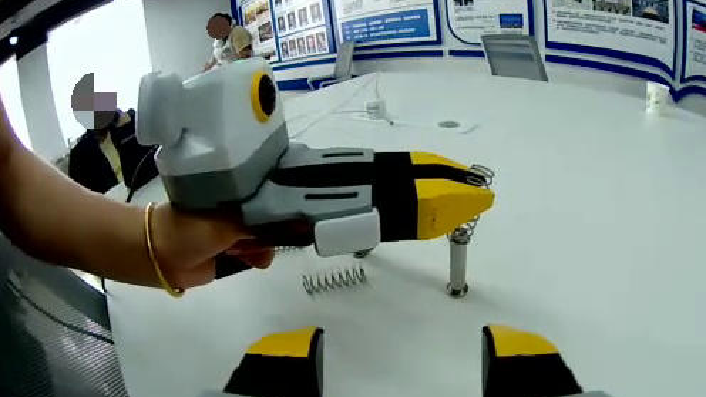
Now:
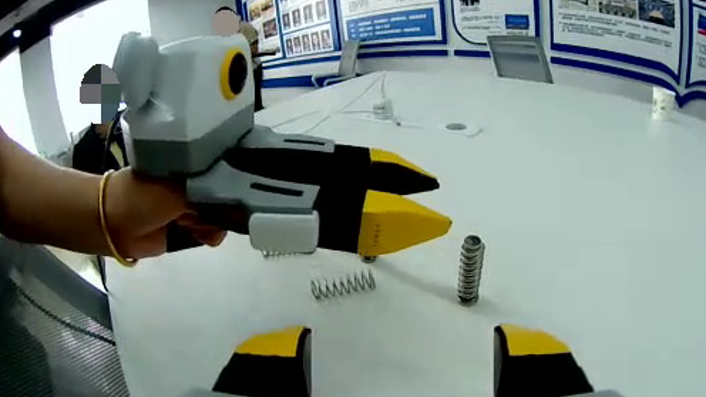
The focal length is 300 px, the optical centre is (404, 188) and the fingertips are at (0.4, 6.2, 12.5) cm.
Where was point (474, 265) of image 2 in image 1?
[462, 258]
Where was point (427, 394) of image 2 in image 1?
[419, 386]
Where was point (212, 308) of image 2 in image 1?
[211, 305]
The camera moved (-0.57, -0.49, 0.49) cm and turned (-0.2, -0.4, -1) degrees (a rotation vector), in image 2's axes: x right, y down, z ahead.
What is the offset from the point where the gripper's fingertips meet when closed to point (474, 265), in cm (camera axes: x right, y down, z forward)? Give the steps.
In image 1: (462, 258)
Lens distortion: small
With the camera's turn undone = (462, 258) rotated by (0.2, 0.4, 1) degrees = (463, 258)
Shift in x = 463 - 474 = -11 px
Pixels from centre = 463 - 404 = 59 px
Depth = (focal length · move right - pixels from centre · move ahead) / shift = (300 · (-0.57) - 59 · 0.49) / (-11) = (-171 - 28.91) / (-11) = -199.91 / (-11) = 18.2 cm
Right of the camera ≈ 4.5 cm
Down from the camera ≈ 4.9 cm
Offset = (right, down, depth) - fingertips = (4.5, 4.9, 18.2) - (0.4, 6.2, 12.5) = (4.1, -1.3, 5.7) cm
Between the fingers? no
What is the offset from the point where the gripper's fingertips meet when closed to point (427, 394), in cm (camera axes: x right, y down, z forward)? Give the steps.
In image 1: (419, 386)
Lens distortion: too large to triangulate
Depth by eye ≈ 14.8 cm
Right of the camera ≈ 1.4 cm
Down from the camera ≈ 12.3 cm
Offset = (right, down, depth) - fingertips = (1.4, 12.3, 14.8) - (0.4, 6.2, 12.5) = (1.0, 6.1, 2.3) cm
Between the fingers? no
